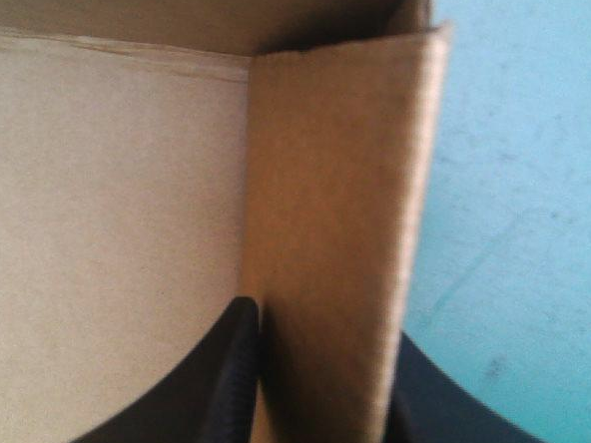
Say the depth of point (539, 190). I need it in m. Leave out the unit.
0.16

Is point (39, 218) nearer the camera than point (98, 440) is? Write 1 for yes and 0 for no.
0

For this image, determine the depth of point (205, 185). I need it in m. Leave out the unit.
0.16

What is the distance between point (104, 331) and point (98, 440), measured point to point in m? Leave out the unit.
0.12

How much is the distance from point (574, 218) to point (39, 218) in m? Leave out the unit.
0.18

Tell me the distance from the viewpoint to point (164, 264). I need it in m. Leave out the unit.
0.17

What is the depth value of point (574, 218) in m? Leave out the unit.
0.16

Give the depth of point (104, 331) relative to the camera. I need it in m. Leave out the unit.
0.18

